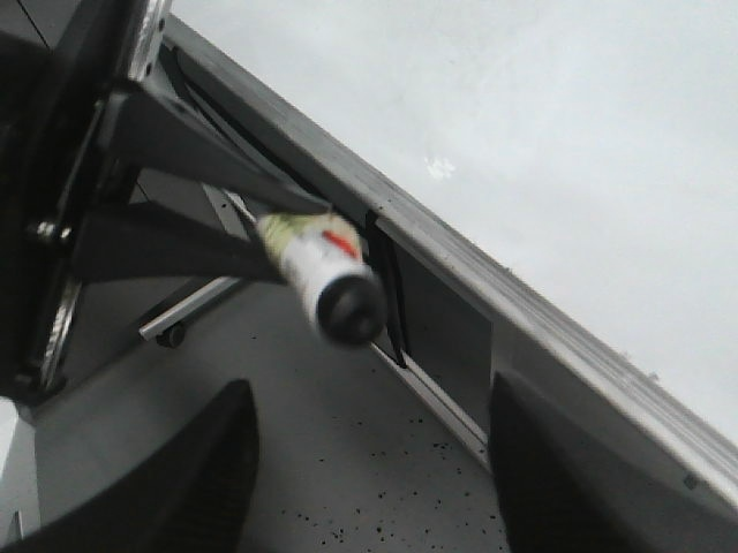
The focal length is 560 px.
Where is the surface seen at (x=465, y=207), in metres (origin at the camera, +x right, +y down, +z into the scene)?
(0.048, -0.030, 0.293)

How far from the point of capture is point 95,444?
1.210 m

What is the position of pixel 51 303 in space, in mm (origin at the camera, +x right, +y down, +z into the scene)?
(-108, 13, 190)

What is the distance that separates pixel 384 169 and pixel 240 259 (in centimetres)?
16.6

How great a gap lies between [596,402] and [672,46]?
0.503ft

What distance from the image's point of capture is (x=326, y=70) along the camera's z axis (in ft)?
1.191

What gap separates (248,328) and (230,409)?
1239mm

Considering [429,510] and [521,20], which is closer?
[521,20]

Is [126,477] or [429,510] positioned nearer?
[126,477]

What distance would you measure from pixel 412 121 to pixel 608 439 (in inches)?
7.53

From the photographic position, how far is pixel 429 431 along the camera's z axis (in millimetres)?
1095

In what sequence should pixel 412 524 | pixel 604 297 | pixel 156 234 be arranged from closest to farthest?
pixel 156 234 → pixel 604 297 → pixel 412 524

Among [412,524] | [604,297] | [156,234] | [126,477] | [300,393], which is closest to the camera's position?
[126,477]

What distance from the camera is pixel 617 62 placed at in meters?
0.248

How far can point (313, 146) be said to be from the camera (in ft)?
1.190

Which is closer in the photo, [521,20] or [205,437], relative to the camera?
[205,437]

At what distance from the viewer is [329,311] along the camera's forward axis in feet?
0.440

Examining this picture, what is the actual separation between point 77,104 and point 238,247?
0.204 feet

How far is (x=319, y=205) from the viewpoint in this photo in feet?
0.594

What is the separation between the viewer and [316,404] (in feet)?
3.835

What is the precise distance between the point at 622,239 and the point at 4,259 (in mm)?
230

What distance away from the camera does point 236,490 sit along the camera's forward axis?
0.097 m

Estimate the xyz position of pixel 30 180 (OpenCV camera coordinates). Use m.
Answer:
(-0.101, -0.025, 0.167)
